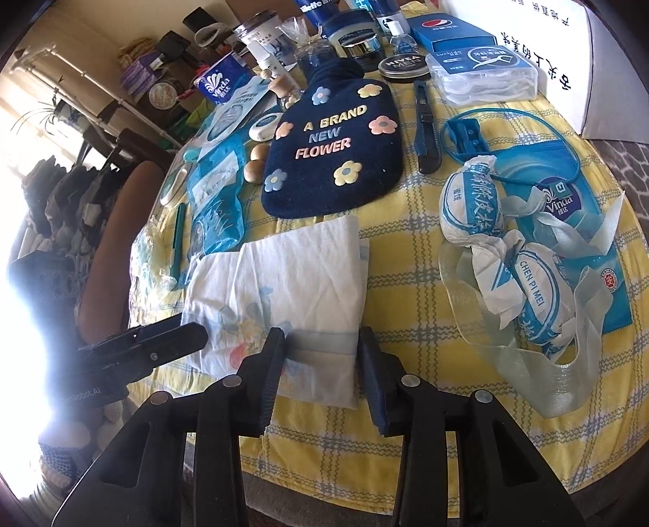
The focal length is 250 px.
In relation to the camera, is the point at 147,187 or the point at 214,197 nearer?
the point at 214,197

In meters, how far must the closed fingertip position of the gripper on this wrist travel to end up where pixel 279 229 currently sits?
0.09

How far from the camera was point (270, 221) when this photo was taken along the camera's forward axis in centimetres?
18.6

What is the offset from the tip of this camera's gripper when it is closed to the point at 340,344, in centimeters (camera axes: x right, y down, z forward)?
(1.0, -0.1, -1.4)

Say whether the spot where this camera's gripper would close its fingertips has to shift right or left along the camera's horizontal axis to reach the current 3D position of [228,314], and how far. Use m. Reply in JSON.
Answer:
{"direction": "left", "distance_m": 0.059}

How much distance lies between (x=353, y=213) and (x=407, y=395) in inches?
4.39

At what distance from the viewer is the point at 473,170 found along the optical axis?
10.1 cm

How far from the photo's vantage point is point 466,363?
92mm

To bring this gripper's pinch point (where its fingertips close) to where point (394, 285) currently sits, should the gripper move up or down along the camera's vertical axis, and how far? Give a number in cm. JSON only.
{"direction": "up", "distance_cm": 2.8}

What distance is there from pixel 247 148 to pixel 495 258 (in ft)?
0.83

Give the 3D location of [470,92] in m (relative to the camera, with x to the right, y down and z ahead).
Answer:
(0.115, -0.134, 0.126)

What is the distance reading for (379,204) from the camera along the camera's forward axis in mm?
144

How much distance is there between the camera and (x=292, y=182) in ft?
0.57

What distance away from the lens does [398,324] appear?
0.382ft

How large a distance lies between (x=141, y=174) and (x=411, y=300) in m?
1.00

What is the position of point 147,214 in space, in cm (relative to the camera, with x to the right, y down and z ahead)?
(-59.7, -19.3, 70.8)

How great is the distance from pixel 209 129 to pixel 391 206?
12.86 inches

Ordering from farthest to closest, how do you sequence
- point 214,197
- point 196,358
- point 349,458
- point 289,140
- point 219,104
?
point 219,104
point 214,197
point 289,140
point 196,358
point 349,458

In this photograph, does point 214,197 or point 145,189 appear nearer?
point 214,197

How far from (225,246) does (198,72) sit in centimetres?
172.7

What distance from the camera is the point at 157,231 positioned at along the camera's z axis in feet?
0.93

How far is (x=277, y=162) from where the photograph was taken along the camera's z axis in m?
0.19

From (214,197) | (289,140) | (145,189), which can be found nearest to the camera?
(289,140)

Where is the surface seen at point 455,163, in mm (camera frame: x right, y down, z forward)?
(84, -65, 127)

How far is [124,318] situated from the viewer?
590 mm

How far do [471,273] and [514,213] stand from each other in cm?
4.1

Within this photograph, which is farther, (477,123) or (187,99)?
(187,99)
